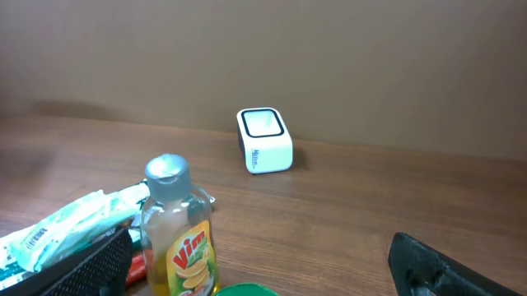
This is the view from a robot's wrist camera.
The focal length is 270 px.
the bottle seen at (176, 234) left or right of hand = Left
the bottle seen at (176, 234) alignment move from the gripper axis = 6.4 centimeters to the left; 7.2 centimeters down
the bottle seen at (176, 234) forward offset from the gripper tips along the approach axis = 8.3 centimeters
